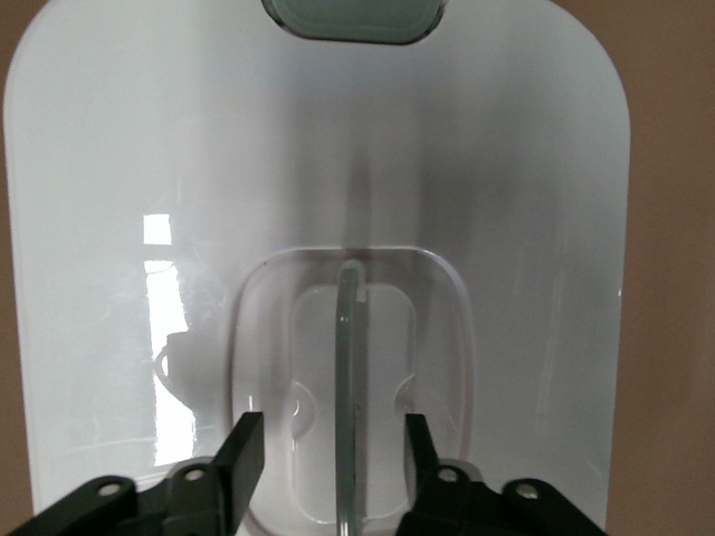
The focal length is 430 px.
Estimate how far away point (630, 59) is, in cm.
28.5
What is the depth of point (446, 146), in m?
0.165
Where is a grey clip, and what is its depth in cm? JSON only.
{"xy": [352, 17], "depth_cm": 15.3}
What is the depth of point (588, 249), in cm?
18.1
